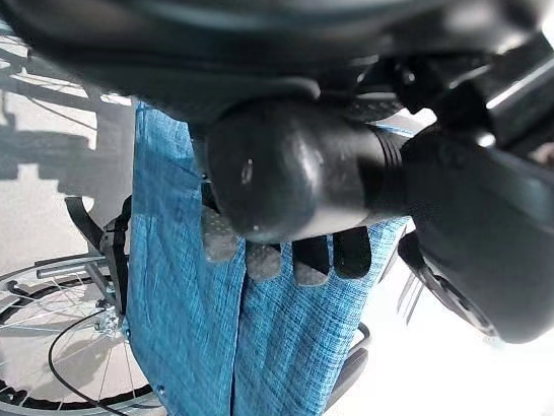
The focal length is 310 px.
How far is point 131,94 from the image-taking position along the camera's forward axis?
66 mm

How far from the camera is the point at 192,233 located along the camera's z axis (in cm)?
33.7

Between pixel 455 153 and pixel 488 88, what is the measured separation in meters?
0.01

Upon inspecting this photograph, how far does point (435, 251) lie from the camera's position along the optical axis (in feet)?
0.22

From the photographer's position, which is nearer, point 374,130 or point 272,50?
point 272,50

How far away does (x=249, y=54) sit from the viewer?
0.05 m

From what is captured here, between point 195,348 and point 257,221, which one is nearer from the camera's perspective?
point 257,221

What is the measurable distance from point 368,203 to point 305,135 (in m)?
0.03

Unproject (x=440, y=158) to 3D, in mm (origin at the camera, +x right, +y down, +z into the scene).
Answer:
(32, -9, 58)

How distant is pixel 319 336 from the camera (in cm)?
22.3

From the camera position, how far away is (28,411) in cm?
47.8

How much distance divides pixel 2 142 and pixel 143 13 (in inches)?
31.64

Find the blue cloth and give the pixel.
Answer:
(209, 338)

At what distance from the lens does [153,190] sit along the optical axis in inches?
16.05

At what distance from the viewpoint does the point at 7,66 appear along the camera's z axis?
2.032 ft

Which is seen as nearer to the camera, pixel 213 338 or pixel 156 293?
pixel 213 338

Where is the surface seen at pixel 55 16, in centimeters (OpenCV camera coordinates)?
(-3.6, -3.1, 5.4)
